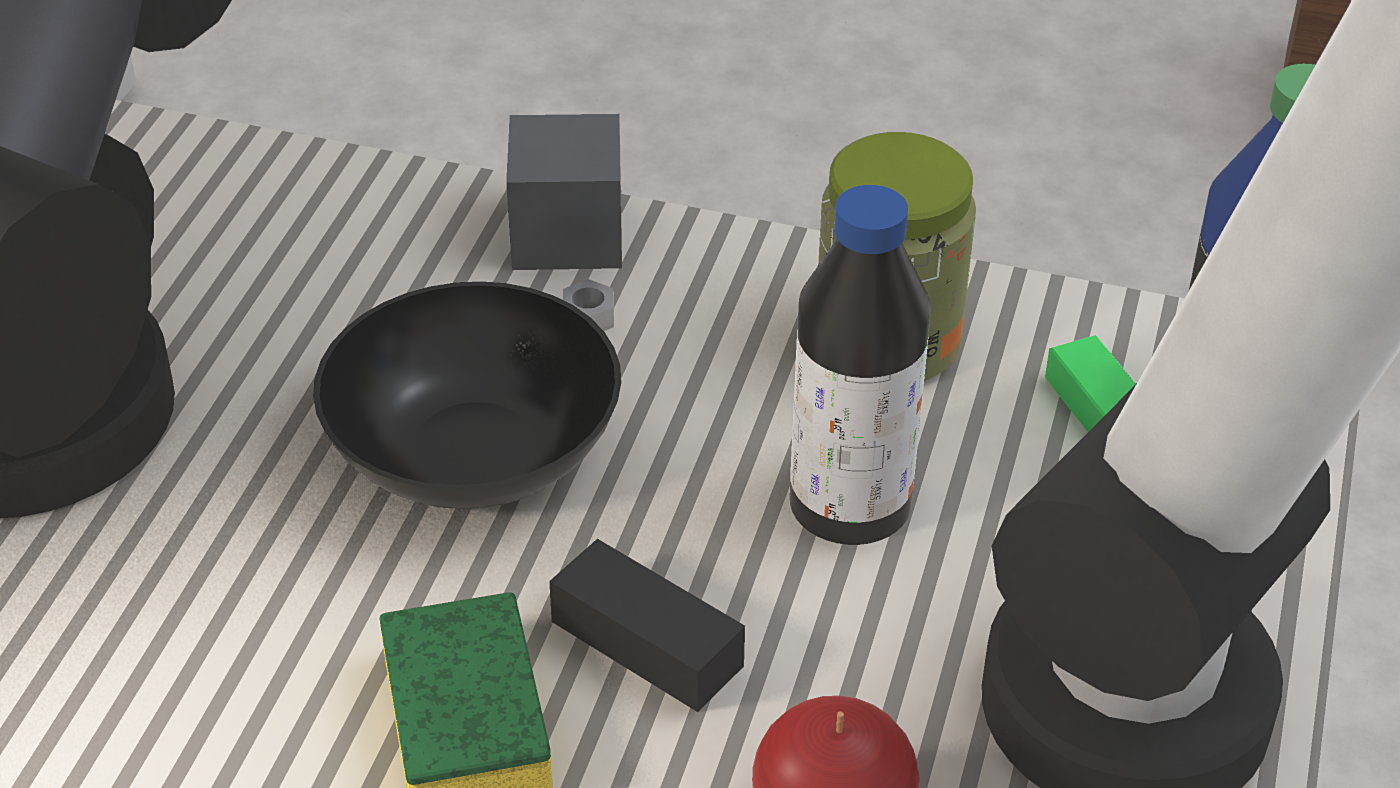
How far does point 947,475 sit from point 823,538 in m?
0.07

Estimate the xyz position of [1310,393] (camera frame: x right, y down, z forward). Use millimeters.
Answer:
(207, 0, 767)

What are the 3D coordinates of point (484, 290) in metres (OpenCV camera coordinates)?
(-0.105, -0.050, 1.102)

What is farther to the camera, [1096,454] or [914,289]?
[914,289]

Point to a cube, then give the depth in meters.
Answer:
(564,191), 1.145 meters

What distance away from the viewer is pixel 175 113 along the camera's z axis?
4.194ft

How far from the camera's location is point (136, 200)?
1016 mm

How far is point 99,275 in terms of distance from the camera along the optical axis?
34.37 inches

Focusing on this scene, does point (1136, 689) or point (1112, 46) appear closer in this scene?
point (1136, 689)

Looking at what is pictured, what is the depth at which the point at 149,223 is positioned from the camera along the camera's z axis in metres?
1.03

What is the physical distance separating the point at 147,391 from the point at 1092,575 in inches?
18.18

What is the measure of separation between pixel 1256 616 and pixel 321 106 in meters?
1.79

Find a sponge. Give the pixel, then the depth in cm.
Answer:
(465,696), 93.4 cm

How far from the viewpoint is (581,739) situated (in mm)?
954

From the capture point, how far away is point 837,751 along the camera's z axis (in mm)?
874

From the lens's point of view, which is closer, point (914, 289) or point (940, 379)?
point (914, 289)

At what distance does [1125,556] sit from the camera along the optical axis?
0.84 metres

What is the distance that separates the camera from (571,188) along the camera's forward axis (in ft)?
3.75

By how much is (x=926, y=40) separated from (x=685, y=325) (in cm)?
163.8
